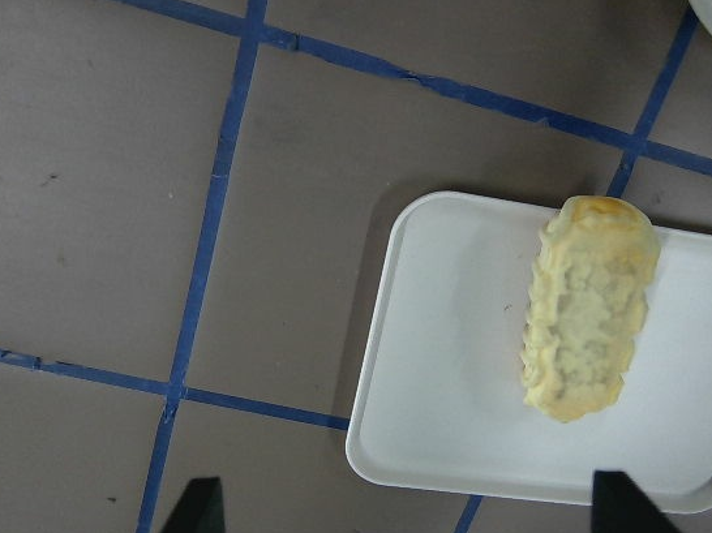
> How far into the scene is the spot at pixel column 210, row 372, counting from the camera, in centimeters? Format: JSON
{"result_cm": 40.5}
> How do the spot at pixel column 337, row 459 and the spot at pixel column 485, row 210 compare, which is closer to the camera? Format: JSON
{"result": "spot at pixel column 485, row 210"}
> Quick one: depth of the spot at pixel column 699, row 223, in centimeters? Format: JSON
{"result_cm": 38.7}
